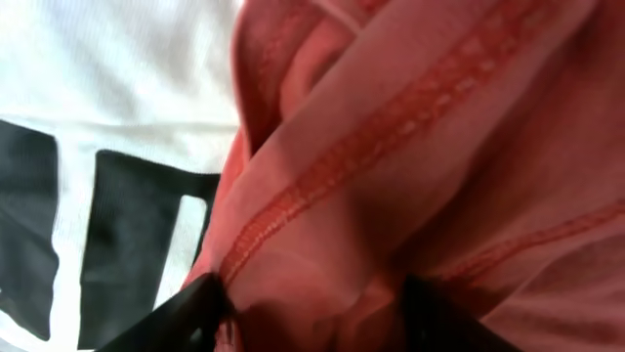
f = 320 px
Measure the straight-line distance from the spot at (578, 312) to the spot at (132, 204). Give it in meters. 0.139 m
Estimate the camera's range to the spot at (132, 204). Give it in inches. 3.5 in
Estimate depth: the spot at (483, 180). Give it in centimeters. 8.0 cm
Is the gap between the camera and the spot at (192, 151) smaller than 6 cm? no
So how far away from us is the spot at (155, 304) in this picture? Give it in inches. 4.2 in
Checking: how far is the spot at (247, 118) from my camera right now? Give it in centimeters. 7.4 cm
